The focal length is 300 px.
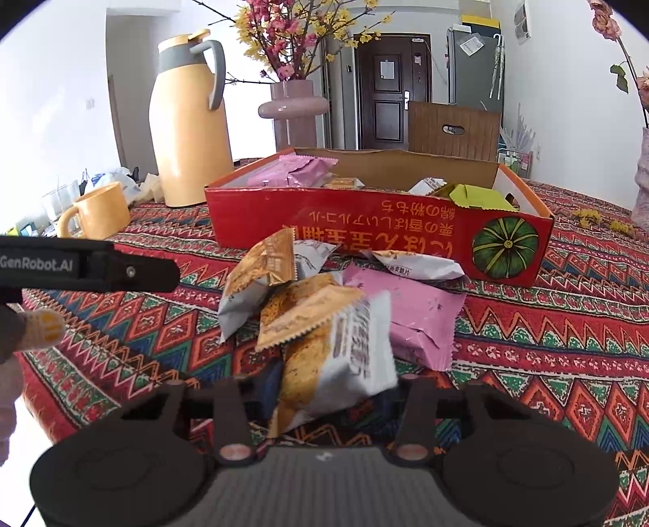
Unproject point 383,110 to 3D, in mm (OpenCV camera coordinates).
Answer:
(915, -2898, 4094)

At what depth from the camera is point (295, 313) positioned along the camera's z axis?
0.149 meters

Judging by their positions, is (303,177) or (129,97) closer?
(303,177)

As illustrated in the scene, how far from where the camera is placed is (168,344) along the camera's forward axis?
197mm

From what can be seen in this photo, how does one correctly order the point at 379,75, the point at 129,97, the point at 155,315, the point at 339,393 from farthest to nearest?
the point at 379,75, the point at 129,97, the point at 155,315, the point at 339,393

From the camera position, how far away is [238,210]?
0.280 meters

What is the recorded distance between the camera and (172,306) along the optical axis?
0.775ft

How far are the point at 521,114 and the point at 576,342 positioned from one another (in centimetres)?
248.2

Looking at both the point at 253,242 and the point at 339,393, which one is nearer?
the point at 339,393

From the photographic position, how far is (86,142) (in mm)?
1742

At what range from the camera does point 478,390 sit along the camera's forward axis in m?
0.080

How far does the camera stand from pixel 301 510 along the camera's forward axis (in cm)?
4.1

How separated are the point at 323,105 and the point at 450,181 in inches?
12.52

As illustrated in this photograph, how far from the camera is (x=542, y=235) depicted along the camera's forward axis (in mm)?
196

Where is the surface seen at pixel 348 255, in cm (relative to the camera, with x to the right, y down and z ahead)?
(2.1, -3.4, 27.4)

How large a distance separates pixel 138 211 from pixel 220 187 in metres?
0.331

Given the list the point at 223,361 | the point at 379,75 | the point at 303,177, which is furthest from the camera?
the point at 379,75

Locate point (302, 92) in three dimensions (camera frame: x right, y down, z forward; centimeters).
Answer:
(-4.7, -40.7, 51.5)

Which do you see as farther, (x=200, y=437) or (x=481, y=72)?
(x=481, y=72)

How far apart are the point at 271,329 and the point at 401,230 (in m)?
0.146

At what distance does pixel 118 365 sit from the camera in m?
0.178

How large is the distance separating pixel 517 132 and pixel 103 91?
3.589m

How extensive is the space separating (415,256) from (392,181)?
0.891 feet
